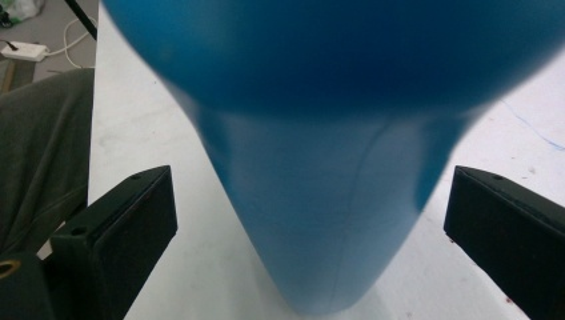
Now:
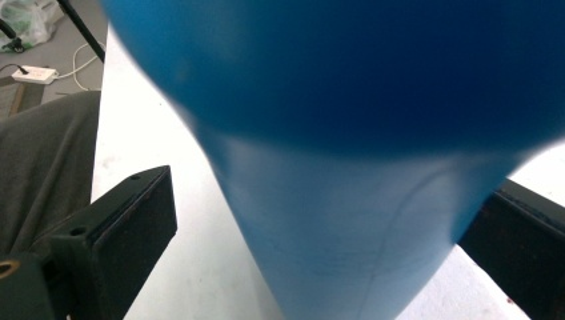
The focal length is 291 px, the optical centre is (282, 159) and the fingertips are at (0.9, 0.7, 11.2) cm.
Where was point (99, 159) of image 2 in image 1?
[95, 138]
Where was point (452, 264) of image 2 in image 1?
[434, 238]
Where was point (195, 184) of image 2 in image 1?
[188, 159]
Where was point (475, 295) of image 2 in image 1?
[454, 266]
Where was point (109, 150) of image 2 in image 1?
[106, 127]
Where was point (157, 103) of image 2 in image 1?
[152, 81]
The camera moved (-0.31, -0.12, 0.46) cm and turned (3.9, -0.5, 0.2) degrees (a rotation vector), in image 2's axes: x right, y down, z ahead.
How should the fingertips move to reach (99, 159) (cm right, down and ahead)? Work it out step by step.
In image 1: (95, 138)
Lens distortion: small
Without the rotation = (95, 138) rotated by (-3.9, 0.5, -0.2) degrees = (99, 159)
Shift in x = 99 - 99 = 0 px, too small to triangulate
Depth ≈ 22.2 cm
Right of the camera = (x - centre x) · depth / focal length = (99 - 282) · 22.2 / 291 = -14.0 cm
Down from the camera = (y - centre y) · depth / focal length = (159 - 159) · 22.2 / 291 = 0.0 cm
Offset = (right, down, depth) - fingertips = (-14.0, 0.0, 22.2) - (0.9, 0.7, 11.2) = (-14.9, -0.7, 11.0) cm
Between the fingers? no
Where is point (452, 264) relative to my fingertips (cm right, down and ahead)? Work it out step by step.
In image 1: (434, 238)
Lens distortion: small
Without the rotation = (434, 238) rotated by (-3.9, 0.5, -0.2) degrees = (441, 260)
Shift in x = 441 - 452 = -11 px
Pixels from centre = 441 - 282 = 159 px
Depth = (focal length · move right - pixels from centre · move ahead) / shift = (291 · (-0.31) - 159 · 0.46) / (-11) = (-90.21 - 73.14) / (-11) = -163.35 / (-11) = 14.8 cm
Right of the camera ≈ 8.8 cm
Down from the camera ≈ 5.4 cm
Offset = (right, down, depth) - fingertips = (8.8, 5.4, 14.8) - (0.9, 0.7, 11.2) = (7.9, 4.7, 3.6) cm
Between the fingers? no
